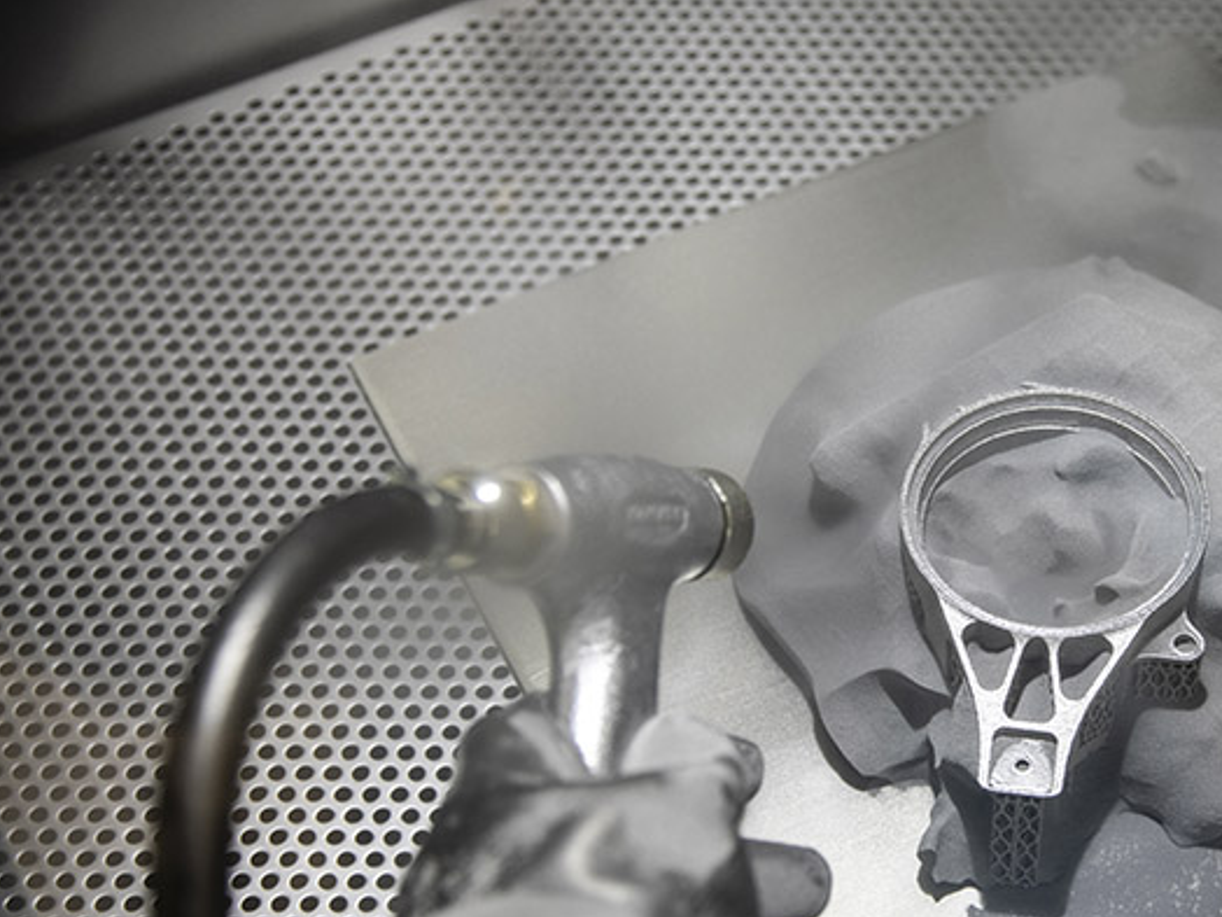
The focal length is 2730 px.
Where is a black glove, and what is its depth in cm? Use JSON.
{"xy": [593, 862], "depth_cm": 73.9}
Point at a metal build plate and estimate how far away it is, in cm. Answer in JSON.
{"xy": [712, 411], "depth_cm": 96.6}
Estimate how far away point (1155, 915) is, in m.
0.884
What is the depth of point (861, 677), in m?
0.896
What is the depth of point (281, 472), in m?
0.975
